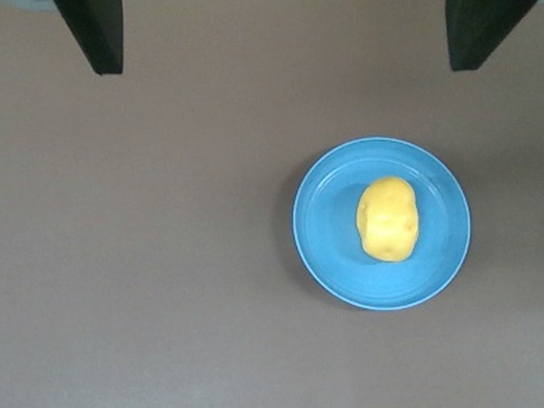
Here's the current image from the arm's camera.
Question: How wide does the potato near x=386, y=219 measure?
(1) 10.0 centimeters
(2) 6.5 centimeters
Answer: 2

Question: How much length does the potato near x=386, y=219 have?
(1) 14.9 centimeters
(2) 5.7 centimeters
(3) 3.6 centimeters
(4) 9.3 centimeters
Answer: 4

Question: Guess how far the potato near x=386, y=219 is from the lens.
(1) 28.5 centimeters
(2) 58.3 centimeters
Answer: 2

